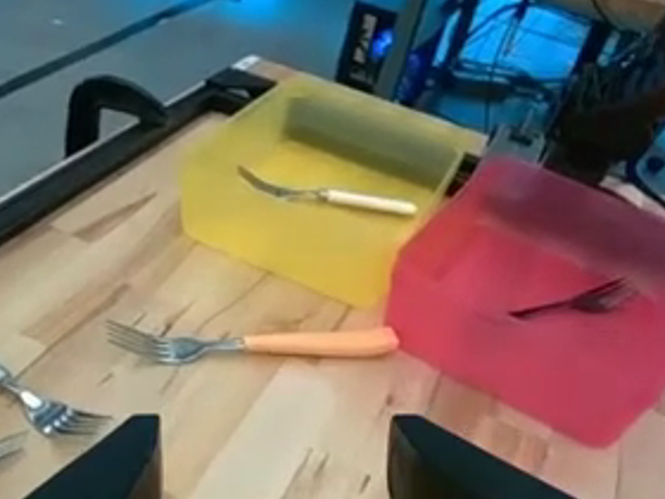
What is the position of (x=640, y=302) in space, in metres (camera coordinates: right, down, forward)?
(0.253, 0.047, 0.690)

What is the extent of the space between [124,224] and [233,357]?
0.167 meters

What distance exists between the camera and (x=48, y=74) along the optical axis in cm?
274.1

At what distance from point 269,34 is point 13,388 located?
3.360 meters

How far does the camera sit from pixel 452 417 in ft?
1.676

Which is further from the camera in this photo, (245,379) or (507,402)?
(507,402)

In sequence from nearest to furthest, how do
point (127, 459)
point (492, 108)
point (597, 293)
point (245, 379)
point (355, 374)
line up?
point (127, 459), point (245, 379), point (355, 374), point (597, 293), point (492, 108)

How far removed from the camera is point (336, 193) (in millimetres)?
710

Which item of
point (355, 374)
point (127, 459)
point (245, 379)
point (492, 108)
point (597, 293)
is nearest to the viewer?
point (127, 459)

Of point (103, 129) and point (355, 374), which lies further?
point (103, 129)

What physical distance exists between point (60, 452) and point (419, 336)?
0.845ft

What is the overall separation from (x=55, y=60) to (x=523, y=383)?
8.947ft

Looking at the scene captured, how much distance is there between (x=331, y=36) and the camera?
3.751 m

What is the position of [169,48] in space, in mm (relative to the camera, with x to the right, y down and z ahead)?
(-685, -834, 3214)

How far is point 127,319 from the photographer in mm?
505

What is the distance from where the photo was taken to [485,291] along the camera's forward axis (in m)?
0.652

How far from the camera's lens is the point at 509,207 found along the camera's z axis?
743 millimetres

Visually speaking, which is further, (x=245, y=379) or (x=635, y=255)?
(x=635, y=255)

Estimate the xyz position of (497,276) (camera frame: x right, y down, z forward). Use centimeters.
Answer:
(13.4, 2.4, 67.5)

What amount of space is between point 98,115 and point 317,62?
9.123 ft

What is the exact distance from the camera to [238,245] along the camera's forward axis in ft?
1.945

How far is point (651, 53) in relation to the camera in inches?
20.42

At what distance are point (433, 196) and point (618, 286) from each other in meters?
0.181
